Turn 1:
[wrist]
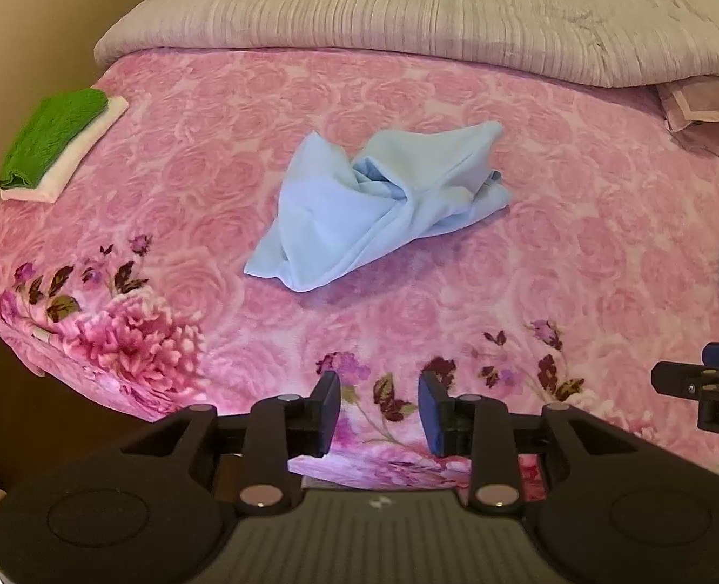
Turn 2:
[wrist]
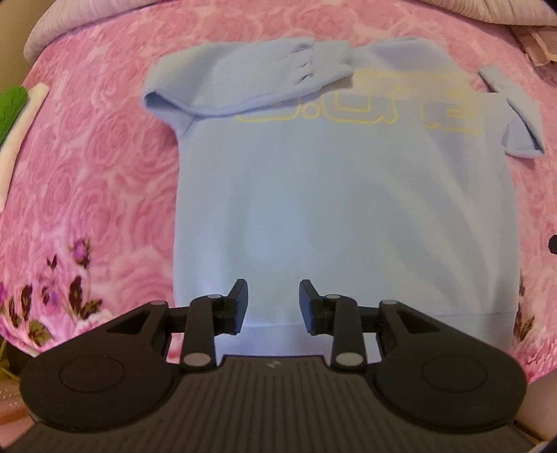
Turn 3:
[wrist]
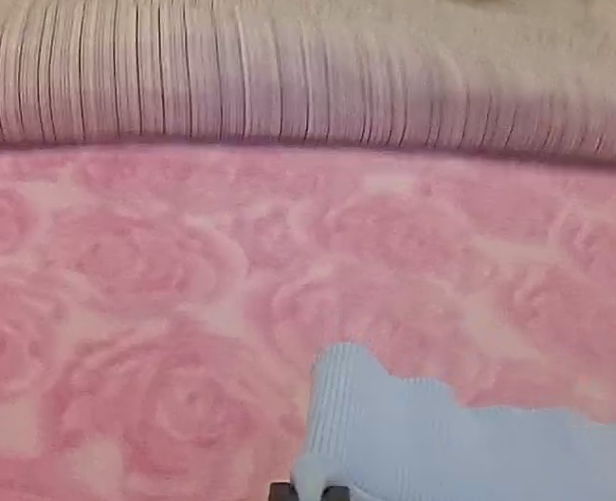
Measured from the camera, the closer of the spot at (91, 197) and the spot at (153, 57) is the spot at (91, 197).
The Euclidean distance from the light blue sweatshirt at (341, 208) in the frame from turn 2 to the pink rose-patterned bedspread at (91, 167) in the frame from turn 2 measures 36cm.
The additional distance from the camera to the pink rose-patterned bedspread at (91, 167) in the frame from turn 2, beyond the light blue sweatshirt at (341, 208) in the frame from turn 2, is 5cm.
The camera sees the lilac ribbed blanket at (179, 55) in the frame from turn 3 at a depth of 57cm.
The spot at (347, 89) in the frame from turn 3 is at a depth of 61cm.
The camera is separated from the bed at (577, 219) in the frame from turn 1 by 59cm.
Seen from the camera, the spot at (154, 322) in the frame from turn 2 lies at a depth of 8cm.
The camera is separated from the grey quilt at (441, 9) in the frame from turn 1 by 73cm.
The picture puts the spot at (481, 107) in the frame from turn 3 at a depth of 64cm.
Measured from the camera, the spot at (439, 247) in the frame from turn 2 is 26cm away.
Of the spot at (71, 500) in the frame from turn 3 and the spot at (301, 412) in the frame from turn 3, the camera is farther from the spot at (301, 412) in the frame from turn 3.
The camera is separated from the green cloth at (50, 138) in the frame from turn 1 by 61cm.
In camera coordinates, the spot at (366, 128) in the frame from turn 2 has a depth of 30cm.
